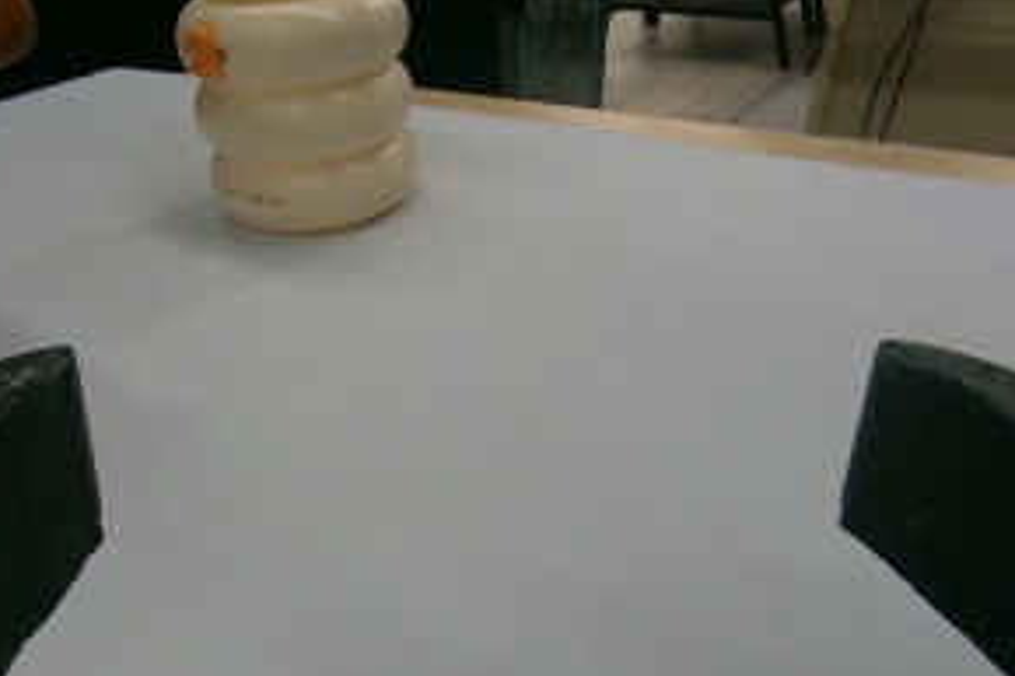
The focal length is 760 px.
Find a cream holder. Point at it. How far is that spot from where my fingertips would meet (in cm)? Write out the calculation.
Where the fingertips would meet: pixel (475, 429), depth ≈ 11.2 cm
Cream holder: pixel (288, 40), depth ≈ 30.6 cm
Ahead = object depth − fingertip depth = 30.6 − 11.2 = 19.4 cm
Right of the fingertips ≈ -6.0 cm
Down from the fingertips ≈ -14.5 cm
Straight-line distance = √(ahead² + right² + down²) = √(19.4² + (-6.0)² + (-14.5)²) = 25.0 cm
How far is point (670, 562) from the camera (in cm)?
18.9
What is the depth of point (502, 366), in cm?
26.4
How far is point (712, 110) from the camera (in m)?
2.723
